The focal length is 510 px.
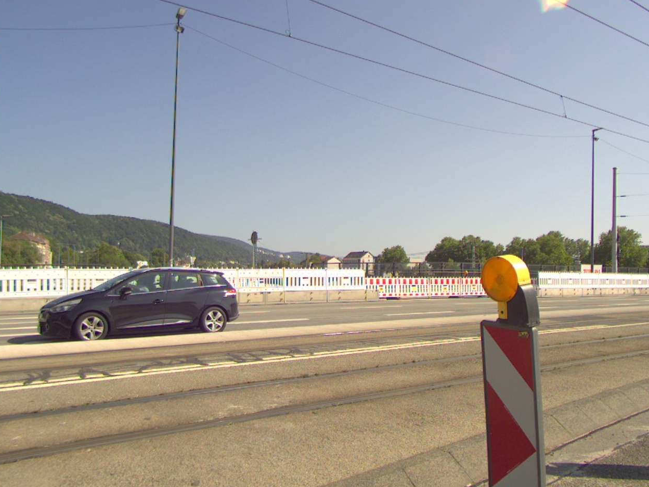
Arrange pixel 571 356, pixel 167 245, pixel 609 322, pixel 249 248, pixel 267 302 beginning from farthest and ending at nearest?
1. pixel 249 248
2. pixel 167 245
3. pixel 267 302
4. pixel 609 322
5. pixel 571 356

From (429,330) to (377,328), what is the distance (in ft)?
3.37

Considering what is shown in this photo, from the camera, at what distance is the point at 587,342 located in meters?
9.01

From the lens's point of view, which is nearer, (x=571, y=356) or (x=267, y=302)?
(x=571, y=356)

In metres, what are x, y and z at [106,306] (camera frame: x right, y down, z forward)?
(-4.31, 1.19, 9.79)

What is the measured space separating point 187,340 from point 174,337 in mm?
581

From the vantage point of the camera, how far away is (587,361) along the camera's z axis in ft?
23.3

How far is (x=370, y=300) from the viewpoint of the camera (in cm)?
2133

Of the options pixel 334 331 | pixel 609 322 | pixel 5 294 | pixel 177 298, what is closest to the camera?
pixel 334 331

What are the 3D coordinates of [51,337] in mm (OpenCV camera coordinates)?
(-4699, 1561, 8461)

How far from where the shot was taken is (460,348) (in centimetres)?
800

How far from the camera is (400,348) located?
7.80m

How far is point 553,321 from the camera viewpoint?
12.3 metres

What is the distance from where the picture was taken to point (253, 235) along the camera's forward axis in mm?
24396

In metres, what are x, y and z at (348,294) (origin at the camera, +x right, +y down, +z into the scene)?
(1.04, 2.28, 23.65)

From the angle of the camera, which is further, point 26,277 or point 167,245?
point 167,245

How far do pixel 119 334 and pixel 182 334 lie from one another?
3.66 ft

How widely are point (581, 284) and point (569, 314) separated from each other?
22.4 m

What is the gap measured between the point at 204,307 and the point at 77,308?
8.55 feet

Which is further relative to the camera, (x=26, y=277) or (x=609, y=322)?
(x=26, y=277)

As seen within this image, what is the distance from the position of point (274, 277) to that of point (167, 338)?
1299 centimetres

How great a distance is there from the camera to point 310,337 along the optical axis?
9127mm

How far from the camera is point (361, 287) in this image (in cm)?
2405
